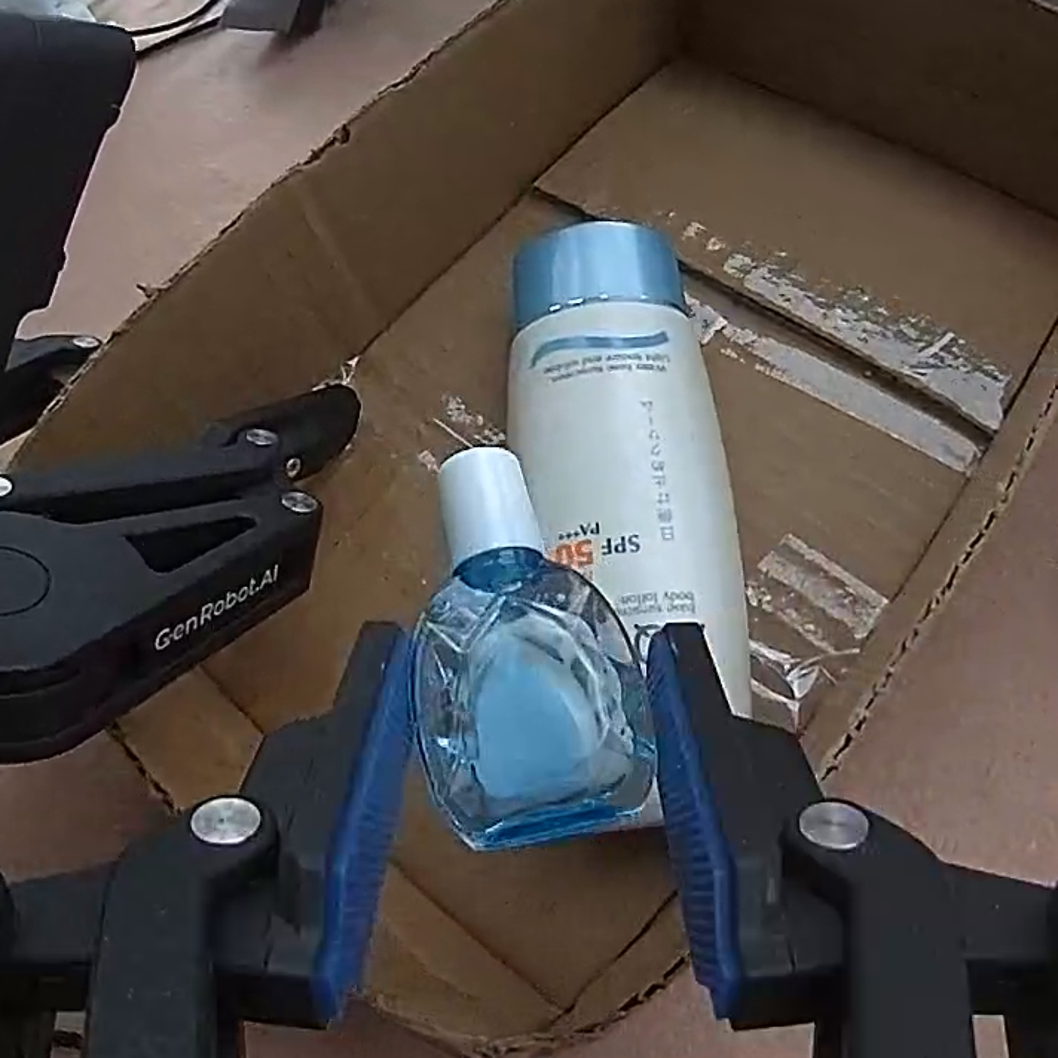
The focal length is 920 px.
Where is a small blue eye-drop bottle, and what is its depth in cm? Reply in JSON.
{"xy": [535, 739], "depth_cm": 10.7}
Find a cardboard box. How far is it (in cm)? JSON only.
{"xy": [890, 168], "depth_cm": 25.4}
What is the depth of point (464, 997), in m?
0.14
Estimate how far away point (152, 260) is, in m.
0.30
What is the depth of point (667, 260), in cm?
22.7
